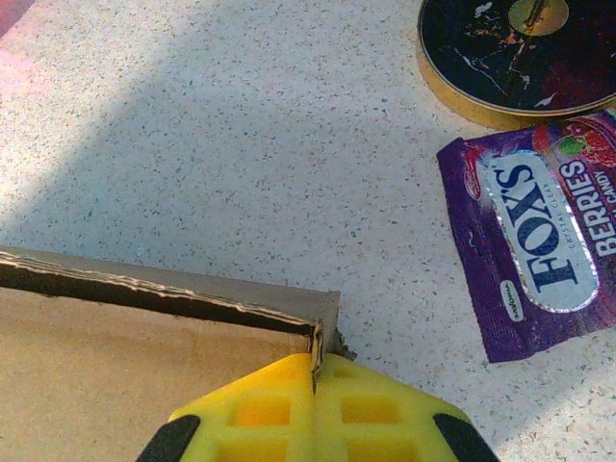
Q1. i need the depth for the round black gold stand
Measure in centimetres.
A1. 24.9cm.

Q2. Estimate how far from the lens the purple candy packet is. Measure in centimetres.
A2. 20.7cm.

